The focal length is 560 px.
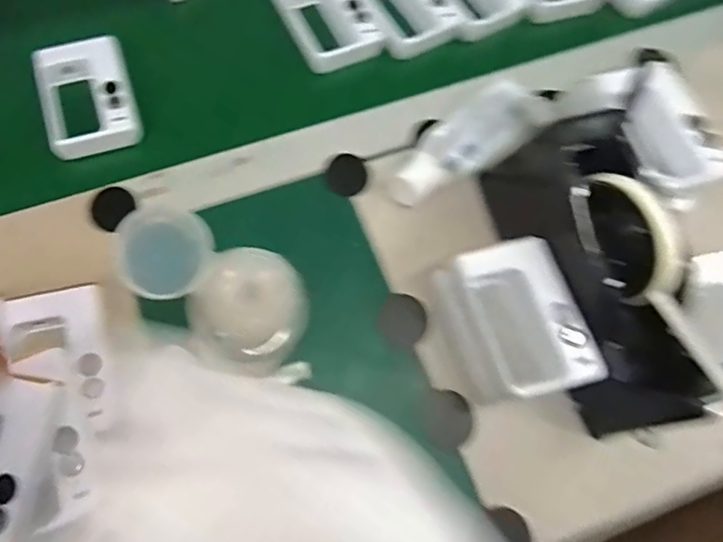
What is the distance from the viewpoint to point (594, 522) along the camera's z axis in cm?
41.8

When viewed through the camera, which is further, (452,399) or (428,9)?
(428,9)

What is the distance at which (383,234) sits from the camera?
44.2 centimetres

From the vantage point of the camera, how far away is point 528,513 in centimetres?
41.3

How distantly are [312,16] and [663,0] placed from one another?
33.2cm

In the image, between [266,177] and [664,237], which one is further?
[266,177]

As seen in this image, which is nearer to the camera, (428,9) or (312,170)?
(312,170)

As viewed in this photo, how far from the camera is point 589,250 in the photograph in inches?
16.14

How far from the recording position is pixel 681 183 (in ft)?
1.365

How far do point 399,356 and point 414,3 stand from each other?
0.310 m

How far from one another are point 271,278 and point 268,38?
368 mm

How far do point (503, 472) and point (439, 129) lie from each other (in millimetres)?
254

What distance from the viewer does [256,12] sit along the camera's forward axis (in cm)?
52.5

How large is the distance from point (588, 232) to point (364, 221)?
0.495ft

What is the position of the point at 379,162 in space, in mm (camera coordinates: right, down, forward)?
(11, -90, 460)

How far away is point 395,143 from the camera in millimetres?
466

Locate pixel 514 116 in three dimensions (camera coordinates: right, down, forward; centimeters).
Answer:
(12.2, -13.1, 48.6)

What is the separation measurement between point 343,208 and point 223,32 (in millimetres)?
230

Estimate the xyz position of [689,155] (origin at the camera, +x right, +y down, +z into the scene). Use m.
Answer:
(0.220, -0.083, 0.431)

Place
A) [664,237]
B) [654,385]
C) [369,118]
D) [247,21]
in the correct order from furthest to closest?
[247,21] > [369,118] > [654,385] > [664,237]

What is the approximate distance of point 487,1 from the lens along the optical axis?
20.44 inches

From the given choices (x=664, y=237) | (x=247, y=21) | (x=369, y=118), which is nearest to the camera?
(x=664, y=237)

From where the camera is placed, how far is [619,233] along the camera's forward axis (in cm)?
39.1
